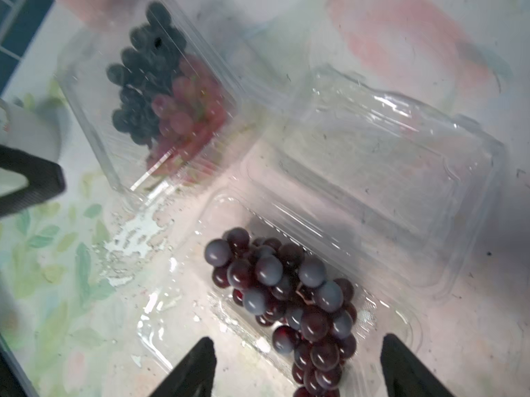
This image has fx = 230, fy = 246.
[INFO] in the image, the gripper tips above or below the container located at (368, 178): below
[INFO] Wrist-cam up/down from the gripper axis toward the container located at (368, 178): up
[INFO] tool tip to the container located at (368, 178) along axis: 13 cm
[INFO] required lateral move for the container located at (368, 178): right
